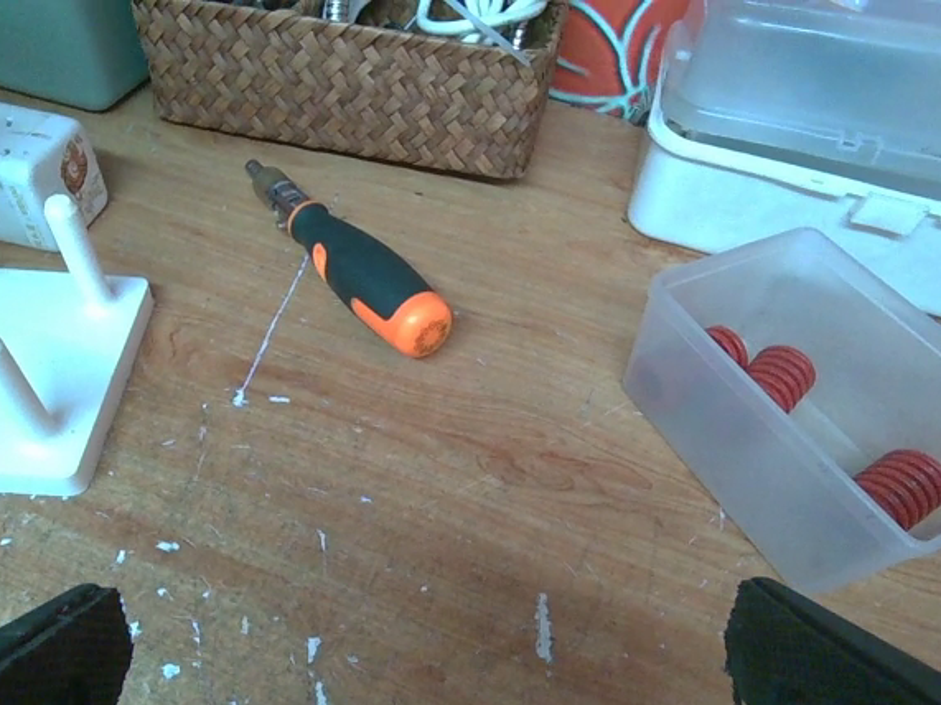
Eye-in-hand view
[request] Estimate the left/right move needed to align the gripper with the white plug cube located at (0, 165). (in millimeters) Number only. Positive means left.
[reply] +214
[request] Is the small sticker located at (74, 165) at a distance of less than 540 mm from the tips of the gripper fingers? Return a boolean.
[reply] true
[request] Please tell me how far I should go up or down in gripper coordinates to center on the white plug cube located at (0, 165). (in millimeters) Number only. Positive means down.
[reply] -31
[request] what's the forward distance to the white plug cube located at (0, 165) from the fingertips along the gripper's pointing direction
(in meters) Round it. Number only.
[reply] 0.26
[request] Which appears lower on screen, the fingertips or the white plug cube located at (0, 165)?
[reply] the fingertips
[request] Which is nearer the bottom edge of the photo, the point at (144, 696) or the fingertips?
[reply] the point at (144, 696)
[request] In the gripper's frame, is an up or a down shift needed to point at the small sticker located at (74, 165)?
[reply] up
